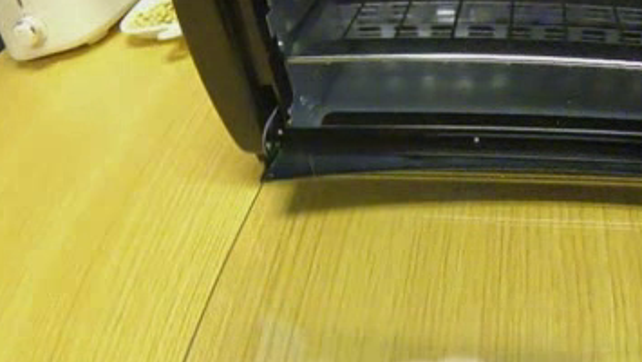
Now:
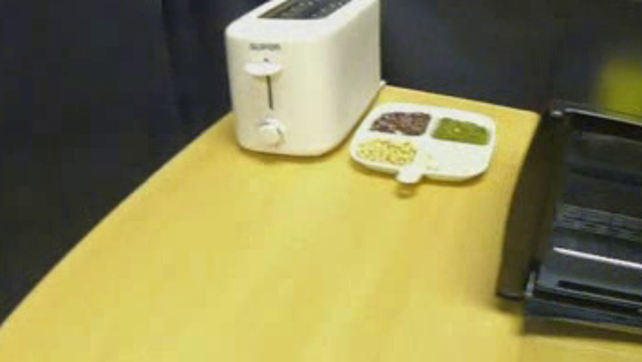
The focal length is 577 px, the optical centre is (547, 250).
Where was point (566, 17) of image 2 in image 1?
out of view
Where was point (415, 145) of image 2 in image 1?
out of view
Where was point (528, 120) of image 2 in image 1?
out of view
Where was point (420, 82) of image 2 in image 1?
out of view
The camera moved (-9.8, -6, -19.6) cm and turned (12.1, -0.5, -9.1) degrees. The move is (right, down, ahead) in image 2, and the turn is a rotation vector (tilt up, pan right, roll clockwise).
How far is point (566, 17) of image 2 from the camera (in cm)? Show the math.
In image 1: out of view, so can't triangulate
Depth: about 75.5 cm
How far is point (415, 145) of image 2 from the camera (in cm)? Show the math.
In image 1: out of view, so can't triangulate
Depth: about 60.8 cm
